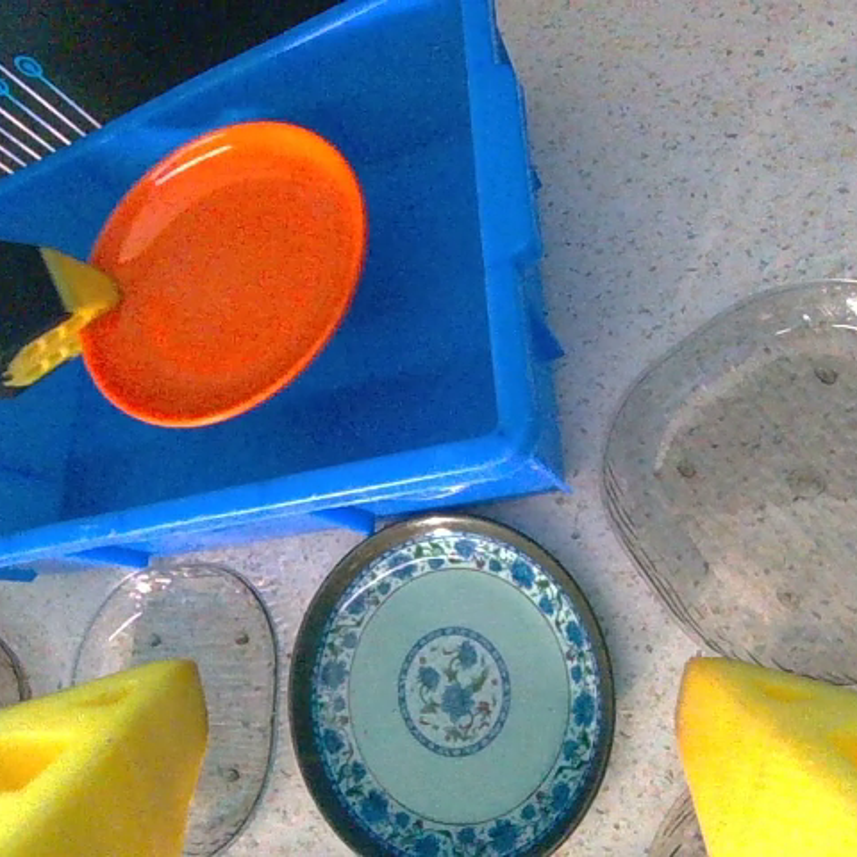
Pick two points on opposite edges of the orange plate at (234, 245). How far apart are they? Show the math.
True size ~ 15.0 cm
Edge pixels: (103, 392), (340, 154)
Apparent size = sqrt((340 - 103)**2 + (392 - 154)**2) = 336 px
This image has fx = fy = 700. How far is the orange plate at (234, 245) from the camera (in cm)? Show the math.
Distance from the camera = focal length * true size / apparent size = 700 * 15.0 / 336 = 31.2 cm
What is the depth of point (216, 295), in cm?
33.2
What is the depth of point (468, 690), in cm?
30.4
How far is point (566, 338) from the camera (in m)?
0.336
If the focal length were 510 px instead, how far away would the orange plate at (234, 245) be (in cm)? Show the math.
Distance from the camera = focal length * true size / apparent size = 510 * 15.0 / 336 = 22.8 cm
